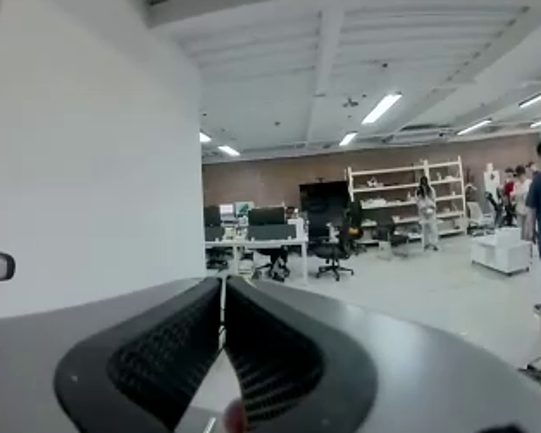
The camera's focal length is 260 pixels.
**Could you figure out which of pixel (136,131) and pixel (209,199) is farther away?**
Pixel (209,199)

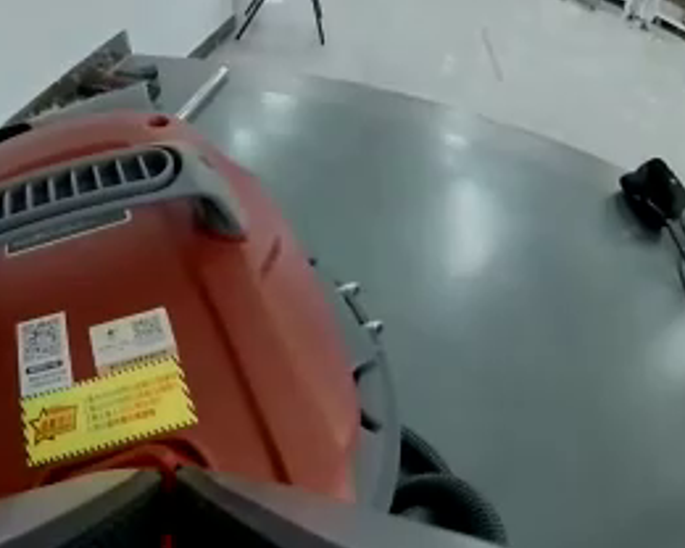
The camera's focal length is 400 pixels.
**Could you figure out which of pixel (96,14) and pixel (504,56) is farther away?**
Pixel (504,56)

